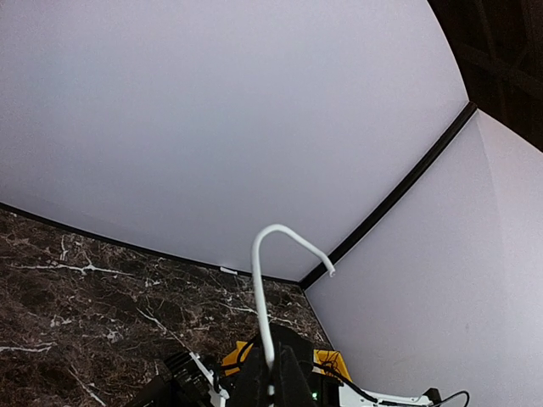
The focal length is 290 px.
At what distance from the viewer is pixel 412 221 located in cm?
90.3

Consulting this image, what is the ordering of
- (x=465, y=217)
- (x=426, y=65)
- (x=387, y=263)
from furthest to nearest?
(x=387, y=263) → (x=465, y=217) → (x=426, y=65)

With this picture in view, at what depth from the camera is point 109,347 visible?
436 mm

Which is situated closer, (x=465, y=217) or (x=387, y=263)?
(x=465, y=217)

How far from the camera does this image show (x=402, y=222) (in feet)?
3.062

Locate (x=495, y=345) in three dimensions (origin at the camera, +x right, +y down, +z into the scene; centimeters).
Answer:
(65.1, 39.7, 57.3)

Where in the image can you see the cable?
(259,288)

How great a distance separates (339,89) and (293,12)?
22.0 centimetres

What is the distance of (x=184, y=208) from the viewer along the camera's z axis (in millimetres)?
690

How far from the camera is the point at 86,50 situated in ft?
1.278

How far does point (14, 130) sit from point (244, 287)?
729mm

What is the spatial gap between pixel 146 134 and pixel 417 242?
0.855m

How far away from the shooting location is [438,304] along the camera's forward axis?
751 millimetres

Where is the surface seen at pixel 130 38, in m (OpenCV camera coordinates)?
(-0.233, -0.288, 0.411)

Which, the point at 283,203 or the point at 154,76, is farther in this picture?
the point at 283,203

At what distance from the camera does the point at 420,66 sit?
66.1cm

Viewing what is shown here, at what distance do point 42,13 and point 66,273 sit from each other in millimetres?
488

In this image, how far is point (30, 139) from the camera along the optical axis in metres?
0.435
